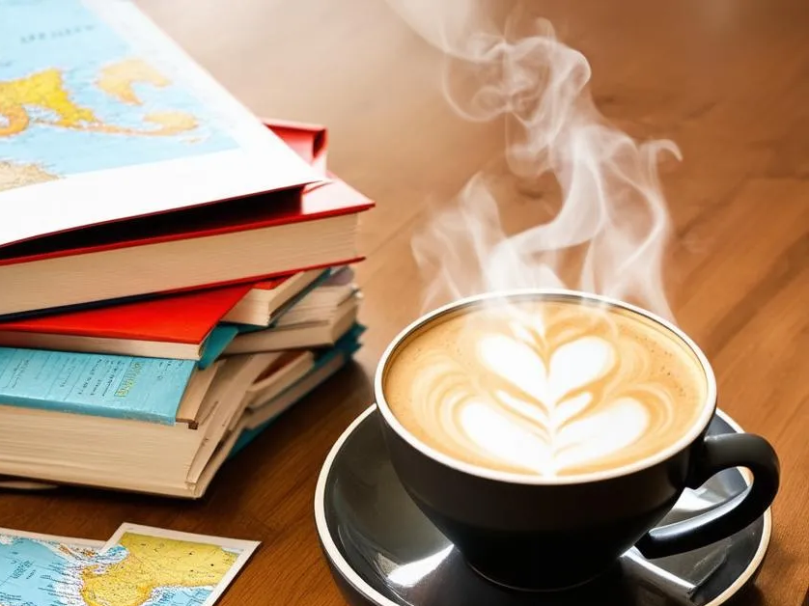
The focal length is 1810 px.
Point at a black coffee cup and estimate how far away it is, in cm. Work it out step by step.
Location: (575, 504)
Opposite edges: (398, 475), (771, 498)
Apparent size = √((771 − 398)² + (498 − 475)²) = 374 px
Physical size ≈ 12.0 cm
Depth = focal length × physical size ÷ apparent size = 1810 × 12.0 ÷ 374 = 58.1 cm
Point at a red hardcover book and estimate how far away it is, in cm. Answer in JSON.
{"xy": [139, 255], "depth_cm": 68.8}
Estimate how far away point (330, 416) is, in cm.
73.6
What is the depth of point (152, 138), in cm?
74.3
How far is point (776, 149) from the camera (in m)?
0.915
